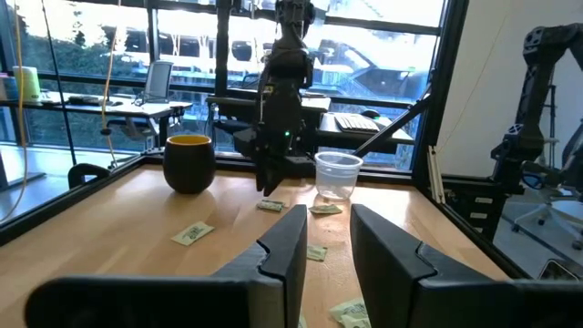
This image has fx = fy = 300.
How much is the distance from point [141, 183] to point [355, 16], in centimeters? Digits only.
314.3
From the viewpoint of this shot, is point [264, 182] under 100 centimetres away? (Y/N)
Y
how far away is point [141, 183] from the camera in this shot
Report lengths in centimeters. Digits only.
63.8
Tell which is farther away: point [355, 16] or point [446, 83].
point [355, 16]
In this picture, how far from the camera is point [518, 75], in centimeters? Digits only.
281.2
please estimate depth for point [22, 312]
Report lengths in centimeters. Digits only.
29.6
